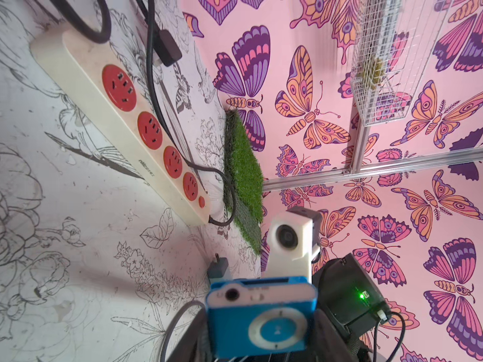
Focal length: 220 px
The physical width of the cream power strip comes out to 0.052 m.
